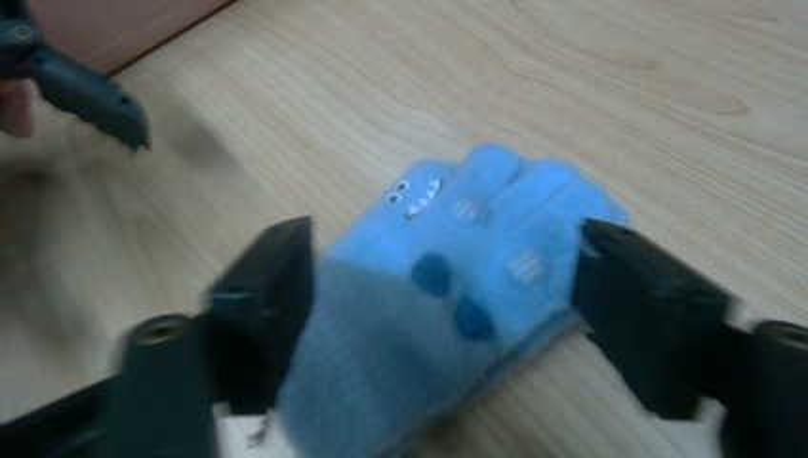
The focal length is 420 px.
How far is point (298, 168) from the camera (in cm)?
19.1
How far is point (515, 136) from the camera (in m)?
0.186
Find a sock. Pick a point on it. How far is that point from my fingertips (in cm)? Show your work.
Where the fingertips would meet: pixel (436, 252), depth ≈ 11.2 cm
Sock: pixel (444, 277), depth ≈ 13.2 cm
Forward = object depth − fingertip depth = 13.2 − 11.2 = 2.0 cm
Right of the fingertips ≈ 0.4 cm
Down from the fingertips ≈ 0.9 cm
Straight-line distance = √(forward² + right² + down²) = √(2.0² + 0.4² + 0.9²) = 2.2 cm
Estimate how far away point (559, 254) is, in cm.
12.8
